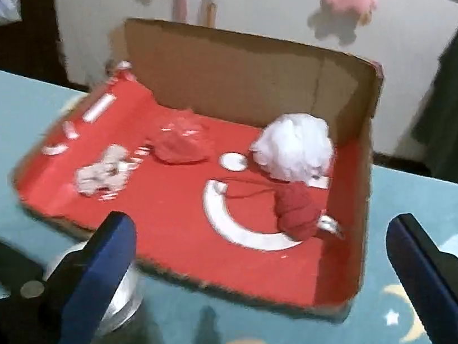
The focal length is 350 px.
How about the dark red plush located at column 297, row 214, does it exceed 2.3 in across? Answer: no
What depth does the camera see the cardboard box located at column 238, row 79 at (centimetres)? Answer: Maybe 45.5 cm.
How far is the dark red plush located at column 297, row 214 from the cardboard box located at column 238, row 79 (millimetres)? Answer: roughly 200 mm
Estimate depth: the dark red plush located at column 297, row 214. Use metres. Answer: Looks like 0.340 m.
